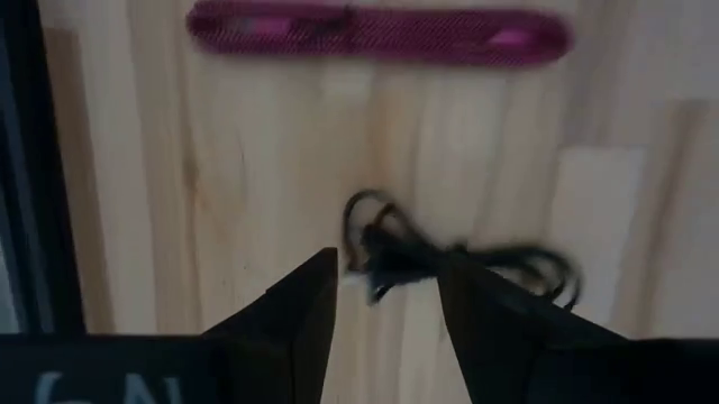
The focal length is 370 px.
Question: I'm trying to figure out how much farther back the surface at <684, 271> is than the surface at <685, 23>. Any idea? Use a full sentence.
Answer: The depth offset of the surface at <684, 271> relative to the surface at <685, 23> is 2.9 cm.

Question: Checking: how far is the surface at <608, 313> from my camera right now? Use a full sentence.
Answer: Looking through the camera, the surface at <608, 313> is about 20.1 cm away.

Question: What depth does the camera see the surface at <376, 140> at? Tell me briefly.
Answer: The surface at <376, 140> is at a depth of 18.0 cm.

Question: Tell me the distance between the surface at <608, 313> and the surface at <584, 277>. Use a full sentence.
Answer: The direct distance between the surface at <608, 313> and the surface at <584, 277> works out to 2.7 cm.

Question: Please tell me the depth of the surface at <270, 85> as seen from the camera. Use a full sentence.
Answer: The surface at <270, 85> appears at a camera distance of 17.4 cm.

